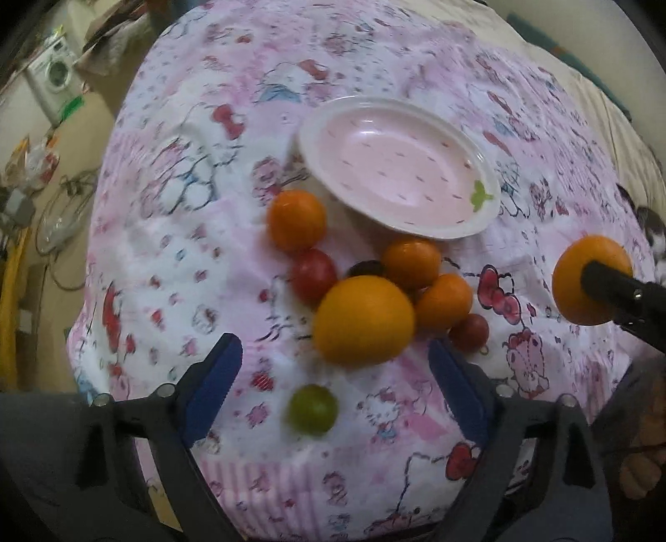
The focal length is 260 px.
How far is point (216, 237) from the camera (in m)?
0.17
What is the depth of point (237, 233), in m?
0.17
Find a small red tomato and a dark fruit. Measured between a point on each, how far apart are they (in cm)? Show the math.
Small red tomato: at (469, 332), depth ≈ 16.1 cm
Dark fruit: at (365, 268), depth ≈ 17.9 cm
Difference in the image plane ≈ 8.8 cm
Depth difference = 17.9 - 16.1 = 1.8 cm
Straight-line distance = √(difference in the image plane² + depth difference²) = √(8.8² + 1.8²) = 9.0 cm
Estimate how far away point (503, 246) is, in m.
0.20
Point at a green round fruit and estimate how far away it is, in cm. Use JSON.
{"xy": [313, 410], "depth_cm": 12.8}
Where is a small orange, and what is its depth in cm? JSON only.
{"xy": [443, 302], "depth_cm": 15.8}
